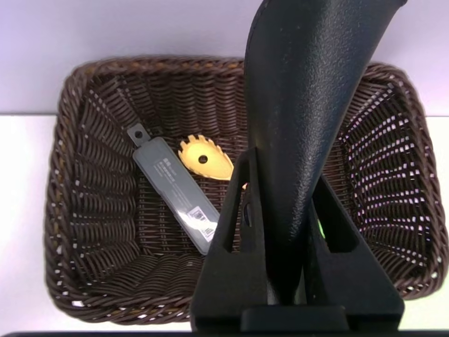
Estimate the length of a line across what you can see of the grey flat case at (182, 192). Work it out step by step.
True size ≈ 3.5 cm
Endpoints: (166, 204), (196, 183)
Size in pixels = sqrt((196 - 166)^2 + (204 - 183)^2) = 37 px
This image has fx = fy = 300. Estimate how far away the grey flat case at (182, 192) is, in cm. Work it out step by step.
Depth = focal length * true size / size in pixels = 300 * 3.5 / 37 = 28.4 cm
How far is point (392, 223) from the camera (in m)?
0.28
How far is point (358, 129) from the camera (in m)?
0.32
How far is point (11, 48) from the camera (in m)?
0.24
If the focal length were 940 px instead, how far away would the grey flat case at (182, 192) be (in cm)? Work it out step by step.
Depth = focal length * true size / size in pixels = 940 * 3.5 / 37 = 88.9 cm
